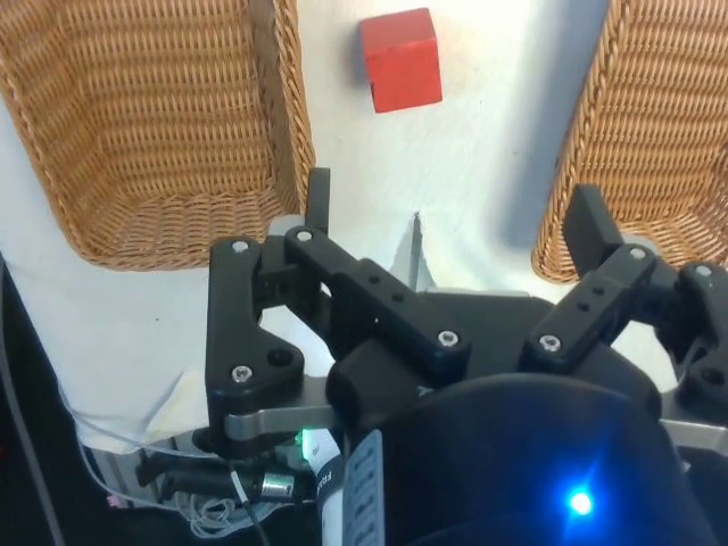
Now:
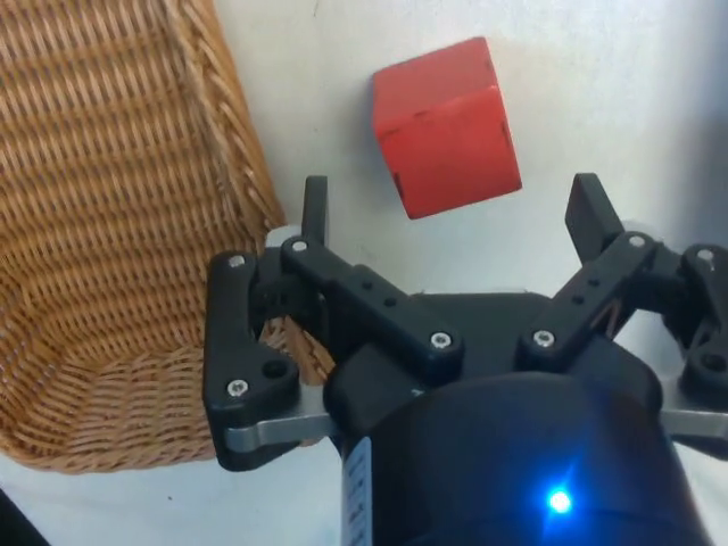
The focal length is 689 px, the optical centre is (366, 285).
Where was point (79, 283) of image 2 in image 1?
[141, 137]
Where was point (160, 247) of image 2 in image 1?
[205, 118]
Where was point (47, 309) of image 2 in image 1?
[112, 154]
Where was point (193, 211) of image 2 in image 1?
[233, 95]
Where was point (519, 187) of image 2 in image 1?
[441, 100]
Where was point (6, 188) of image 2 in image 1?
[109, 62]
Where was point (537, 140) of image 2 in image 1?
[451, 76]
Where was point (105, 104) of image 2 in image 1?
[193, 17]
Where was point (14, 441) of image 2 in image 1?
[84, 242]
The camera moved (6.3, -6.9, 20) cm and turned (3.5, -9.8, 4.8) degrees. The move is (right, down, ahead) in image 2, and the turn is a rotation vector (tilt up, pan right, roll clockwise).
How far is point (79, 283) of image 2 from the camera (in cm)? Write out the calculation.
In image 1: (141, 137)
Lens distortion: small
With the camera's turn undone = (141, 137) rotated by (-3.5, 9.8, -4.8) degrees = (258, 199)
Disparity in x = 258 - 79 = 179 px
Pixels from centre = 258 - 366 = -108 px
Depth = (focal length * move right - pixels from centre * move ahead) / disparity = (689 * 6.3 - (-108) * 20) / 179 = (4340.7 - (-2160)) / 179 = 6500.7 / 179 = 36.3 cm
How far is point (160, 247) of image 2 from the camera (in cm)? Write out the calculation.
In image 1: (205, 118)
Lens distortion: small
With the camera's turn undone = (205, 118) rotated by (-3.5, 9.8, -4.8) degrees = (316, 174)
Disparity in x = 316 - 160 = 156 px
Pixels from centre = 316 - 366 = -50 px
Depth = (focal length * move right - pixels from centre * move ahead) / disparity = (689 * 6.3 - (-50) * 20) / 156 = (4340.7 - (-1000)) / 156 = 5340.7 / 156 = 34.2 cm
